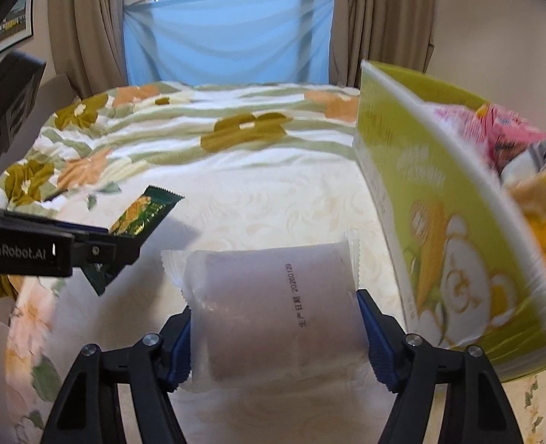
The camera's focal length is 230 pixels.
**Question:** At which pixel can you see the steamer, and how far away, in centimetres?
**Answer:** I'd need a view that shows the steamer, and this one doesn't.

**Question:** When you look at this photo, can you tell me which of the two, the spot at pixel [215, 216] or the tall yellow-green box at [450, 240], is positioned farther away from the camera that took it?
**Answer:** Given the spot at pixel [215, 216] and the tall yellow-green box at [450, 240], the farther one from the lens is the spot at pixel [215, 216].

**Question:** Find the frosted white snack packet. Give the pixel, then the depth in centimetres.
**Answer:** [265, 278], 9.4 centimetres

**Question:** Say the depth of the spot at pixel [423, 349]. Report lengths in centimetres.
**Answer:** From the lens, the spot at pixel [423, 349] is about 5.8 centimetres away.

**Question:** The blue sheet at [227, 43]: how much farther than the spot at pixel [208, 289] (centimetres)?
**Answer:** The difference in camera distance, the blue sheet at [227, 43] minus the spot at pixel [208, 289], is 95.1 centimetres.

